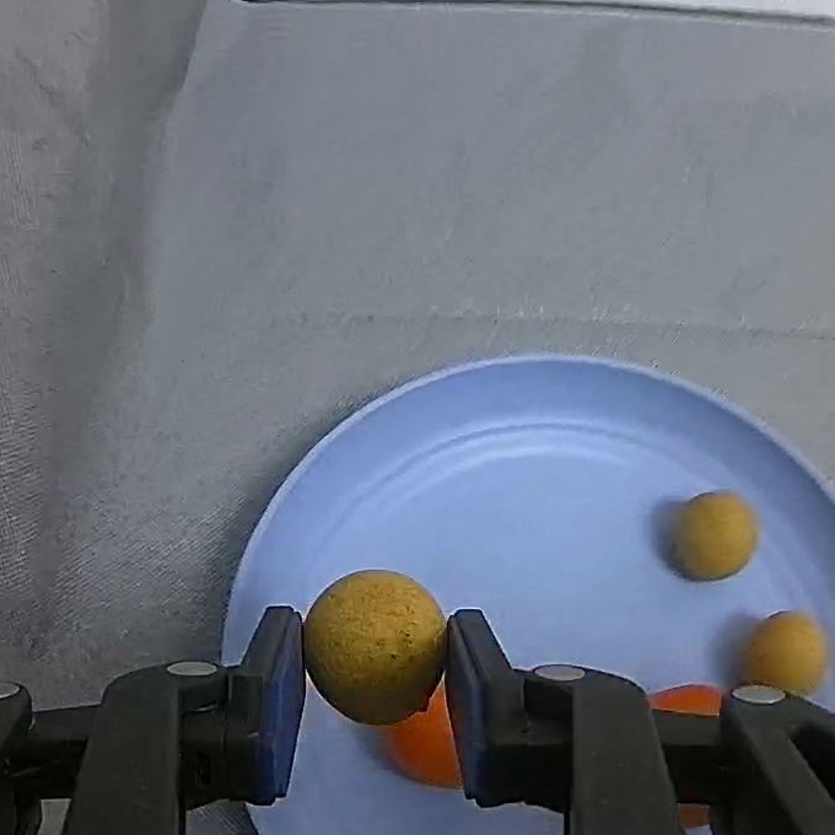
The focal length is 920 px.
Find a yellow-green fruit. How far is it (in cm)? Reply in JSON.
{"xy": [375, 633], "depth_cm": 13.7}
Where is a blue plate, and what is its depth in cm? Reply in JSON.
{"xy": [524, 489], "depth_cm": 27.4}
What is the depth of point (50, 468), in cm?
22.7
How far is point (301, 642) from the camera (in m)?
0.137
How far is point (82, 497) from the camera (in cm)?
24.2
